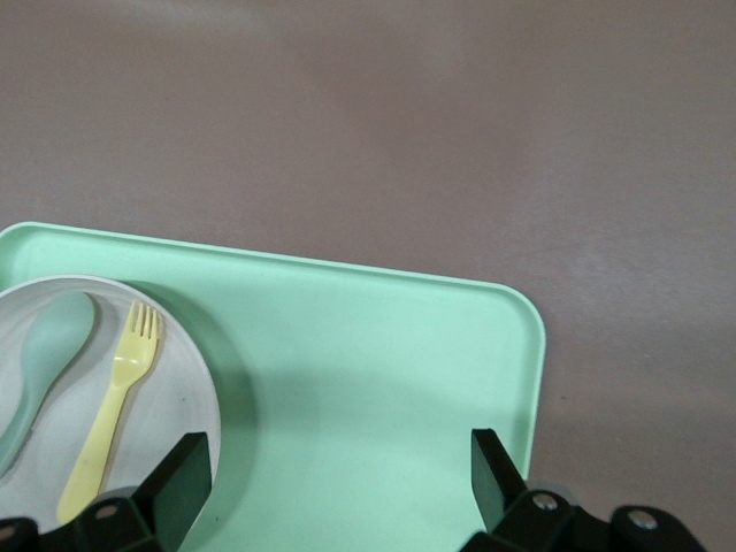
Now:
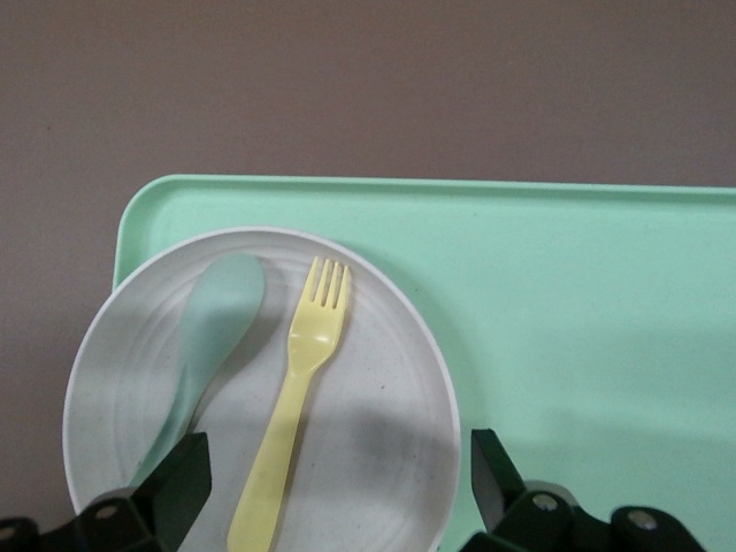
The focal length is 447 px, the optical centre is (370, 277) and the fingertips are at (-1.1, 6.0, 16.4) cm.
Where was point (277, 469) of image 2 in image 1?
[98, 456]
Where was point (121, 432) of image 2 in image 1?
out of view
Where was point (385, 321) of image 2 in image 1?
[187, 352]
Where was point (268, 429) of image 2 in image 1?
[93, 426]
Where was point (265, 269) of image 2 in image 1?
[99, 304]
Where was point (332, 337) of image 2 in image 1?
[147, 360]
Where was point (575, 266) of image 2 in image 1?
[330, 319]
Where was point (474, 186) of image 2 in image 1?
[262, 257]
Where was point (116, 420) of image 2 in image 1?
out of view
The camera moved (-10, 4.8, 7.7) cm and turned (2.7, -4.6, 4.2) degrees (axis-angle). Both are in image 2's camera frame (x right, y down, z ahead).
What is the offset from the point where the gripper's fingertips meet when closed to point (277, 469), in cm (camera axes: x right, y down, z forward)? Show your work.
Match in image 1: (98, 456)
Lens distortion: small
Without the rotation = (98, 456) rotated by (-2.7, 4.6, -4.2) degrees = (154, 490)
Parallax in x = 154 - 277 = -123 px
Pixels from centre = 154 - 370 = -216 px
Depth = (focal length · move right - pixels from centre · move ahead) / parallax = (447 · (-10) - (-216) · 7.7) / (-123) = (-4470 - (-1663.2)) / (-123) = -2806.8 / (-123) = 22.8 cm
Right of the camera = (x - centre x) · depth / focal length = (277 - 370) · 22.8 / 447 = -4.7 cm
Down from the camera = (y - centre y) · depth / focal length = (469 - 277) · 22.8 / 447 = 9.8 cm
Offset = (right, down, depth) - fingertips = (-4.7, 9.8, 22.8) - (-1.1, 6.0, 16.4) = (-3.6, 3.8, 6.4) cm
Between the fingers? no
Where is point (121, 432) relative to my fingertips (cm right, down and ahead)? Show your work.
Match in image 1: out of view, so can't triangulate
Depth ≈ 23.0 cm
Right of the camera ≈ -13.0 cm
Down from the camera ≈ 8.1 cm
Offset = (right, down, depth) - fingertips = (-13.0, 8.1, 23.0) - (-1.1, 6.0, 16.4) = (-11.9, 2.1, 6.6) cm
Between the fingers? no
